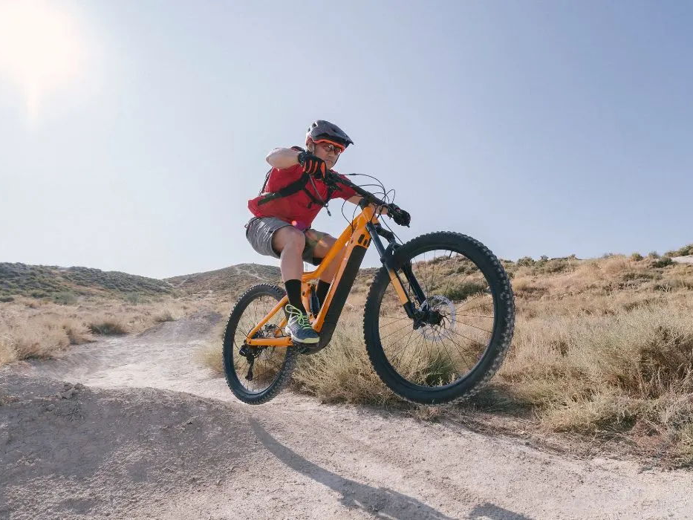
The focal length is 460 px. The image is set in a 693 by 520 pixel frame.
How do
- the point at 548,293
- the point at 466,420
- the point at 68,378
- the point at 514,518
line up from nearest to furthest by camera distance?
the point at 514,518 < the point at 466,420 < the point at 68,378 < the point at 548,293

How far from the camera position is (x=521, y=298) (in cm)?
1668

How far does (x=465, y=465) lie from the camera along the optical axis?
310 cm

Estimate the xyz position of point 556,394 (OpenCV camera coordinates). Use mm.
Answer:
(2081, 1327, 4350)

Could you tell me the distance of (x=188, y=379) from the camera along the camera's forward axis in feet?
26.0

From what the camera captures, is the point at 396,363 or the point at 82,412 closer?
the point at 82,412

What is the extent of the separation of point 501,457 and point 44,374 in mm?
9096

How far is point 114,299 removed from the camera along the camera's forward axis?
46.6m

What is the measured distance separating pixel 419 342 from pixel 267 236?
2.25 meters

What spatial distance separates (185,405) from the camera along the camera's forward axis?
3730 millimetres

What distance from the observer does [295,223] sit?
13.6 ft

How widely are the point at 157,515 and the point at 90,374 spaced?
8.98 meters

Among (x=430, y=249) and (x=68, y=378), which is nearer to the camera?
(x=430, y=249)

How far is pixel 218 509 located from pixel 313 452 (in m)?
0.92

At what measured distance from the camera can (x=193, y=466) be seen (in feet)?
9.83

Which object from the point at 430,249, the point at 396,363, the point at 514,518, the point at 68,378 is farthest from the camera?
the point at 68,378

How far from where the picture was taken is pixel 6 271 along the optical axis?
5002cm

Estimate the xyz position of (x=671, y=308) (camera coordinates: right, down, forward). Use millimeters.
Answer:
(4832, 724, 6396)

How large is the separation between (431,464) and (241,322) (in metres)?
3.46

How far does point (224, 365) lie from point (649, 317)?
5.00 meters

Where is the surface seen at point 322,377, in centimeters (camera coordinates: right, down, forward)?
(-26, 135, 526)

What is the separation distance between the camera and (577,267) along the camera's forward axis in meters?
22.2
